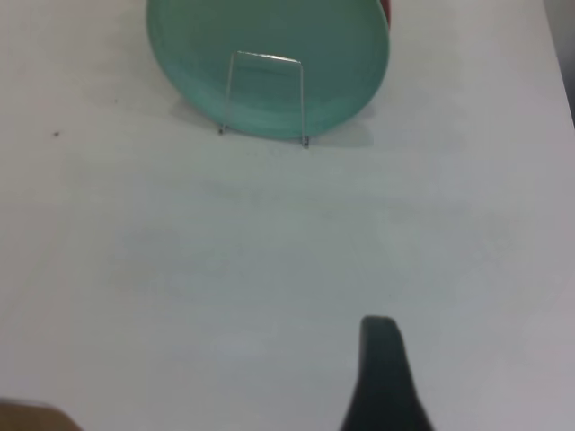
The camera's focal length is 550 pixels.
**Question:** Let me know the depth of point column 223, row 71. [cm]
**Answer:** roughly 53 centimetres

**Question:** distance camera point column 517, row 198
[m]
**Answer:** roughly 0.52 metres

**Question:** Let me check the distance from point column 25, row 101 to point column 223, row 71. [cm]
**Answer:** roughly 20 centimetres

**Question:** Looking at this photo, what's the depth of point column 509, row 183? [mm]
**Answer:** roughly 529 millimetres

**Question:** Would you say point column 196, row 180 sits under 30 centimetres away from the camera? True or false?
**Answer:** false

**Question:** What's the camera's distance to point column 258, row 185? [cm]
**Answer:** roughly 51 centimetres

